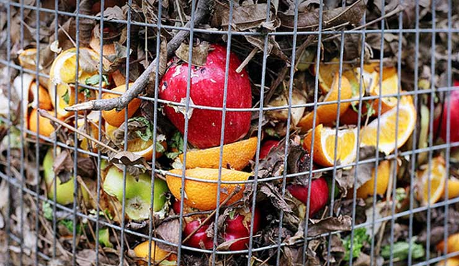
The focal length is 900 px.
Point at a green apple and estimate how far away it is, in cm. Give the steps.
Location: (136, 192)
Endpoints: (105, 179), (164, 204)
Apparent size = √((164 − 105)² + (204 − 179)²) = 64 px
Real size ≈ 6.2 cm
Distance = focal length × real size ÷ apparent size = 900 × 6.2 ÷ 64 = 87.2 cm
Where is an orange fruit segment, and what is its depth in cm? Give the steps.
Location: (204, 188)
Endpoints: (169, 188), (244, 185)
Apparent size = √((244 − 169)² + (188 − 185)²) = 75 px
Real size ≈ 6.8 cm
Distance = focal length × real size ÷ apparent size = 900 × 6.8 ÷ 75 = 81.6 cm
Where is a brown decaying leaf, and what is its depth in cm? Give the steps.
Location: (329, 225)
Endpoints: (307, 229), (351, 221)
Apparent size = √((351 − 307)² + (229 − 221)²) = 45 px
Real size ≈ 4.2 cm
Distance = focal length × real size ÷ apparent size = 900 × 4.2 ÷ 45 = 84.0 cm
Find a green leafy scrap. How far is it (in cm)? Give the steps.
Location: (403, 250)
Endpoints: (381, 252), (423, 249)
Apparent size = √((423 − 381)² + (252 − 249)²) = 42 px
Real size ≈ 4.7 cm
Distance = focal length × real size ÷ apparent size = 900 × 4.7 ÷ 42 = 100.7 cm
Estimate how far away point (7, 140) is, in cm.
103.4
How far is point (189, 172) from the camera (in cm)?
81.8
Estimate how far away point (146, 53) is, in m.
0.842
